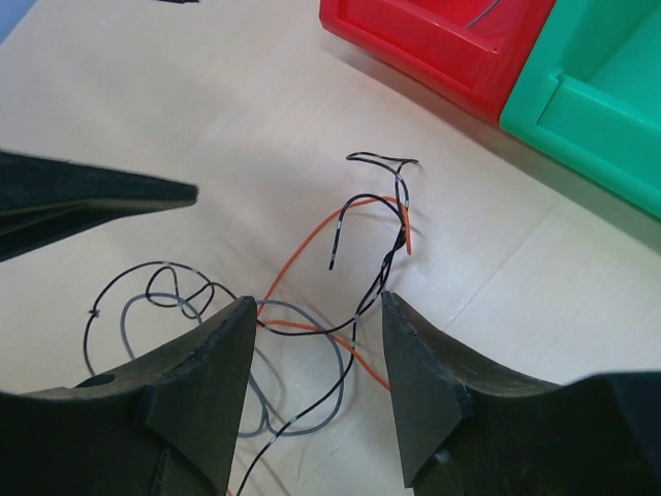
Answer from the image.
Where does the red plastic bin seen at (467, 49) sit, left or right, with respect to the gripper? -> Right
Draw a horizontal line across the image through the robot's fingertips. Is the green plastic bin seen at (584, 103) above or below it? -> Above
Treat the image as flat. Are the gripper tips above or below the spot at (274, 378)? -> Above
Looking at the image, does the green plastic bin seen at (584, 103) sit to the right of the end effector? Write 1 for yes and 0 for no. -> 1
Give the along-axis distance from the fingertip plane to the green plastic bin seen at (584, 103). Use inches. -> 2.2 in
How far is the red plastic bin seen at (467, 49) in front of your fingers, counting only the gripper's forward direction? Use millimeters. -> 97 mm
